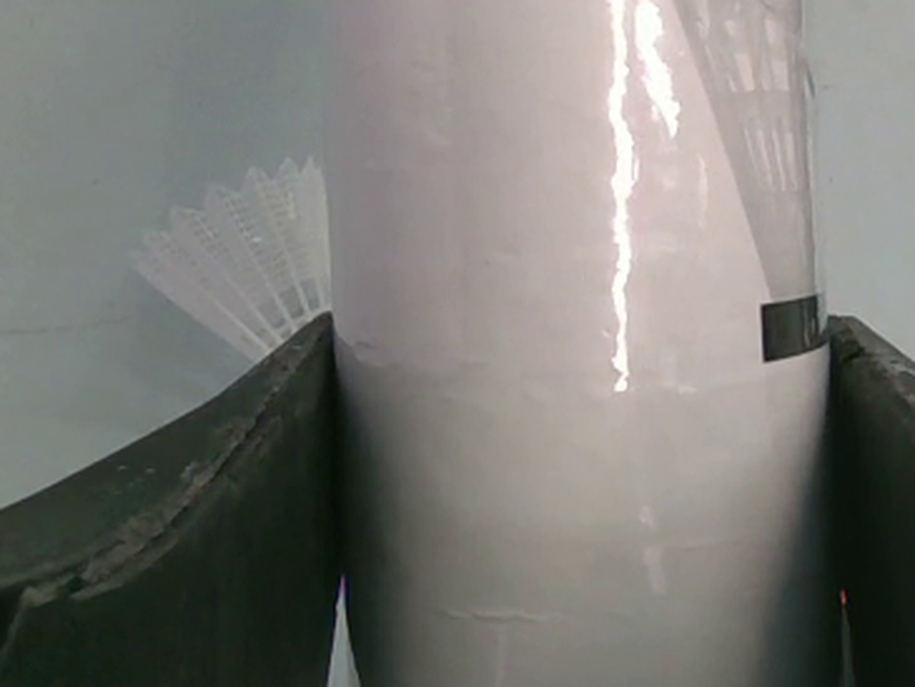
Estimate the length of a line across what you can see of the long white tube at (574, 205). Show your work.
Real span ~ 5.4 cm
Endpoints: (331, 217), (809, 195)
Apparent span = sqrt((809 - 331)**2 + (217 - 195)**2) = 479 px
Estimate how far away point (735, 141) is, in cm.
11.4
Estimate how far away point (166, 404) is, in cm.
35.1
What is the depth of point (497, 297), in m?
0.109
